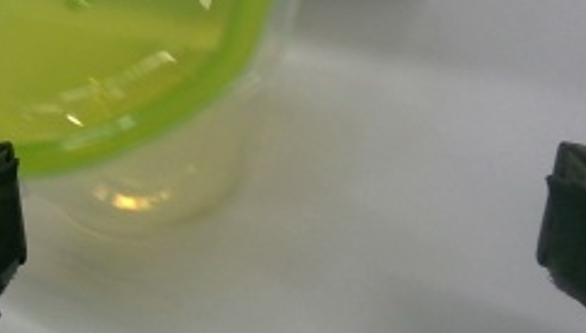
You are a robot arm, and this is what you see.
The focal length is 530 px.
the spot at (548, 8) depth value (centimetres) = 18
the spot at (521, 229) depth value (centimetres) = 14
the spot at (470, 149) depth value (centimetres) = 16
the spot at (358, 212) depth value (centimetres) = 15
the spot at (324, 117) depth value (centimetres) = 17
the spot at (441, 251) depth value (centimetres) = 14
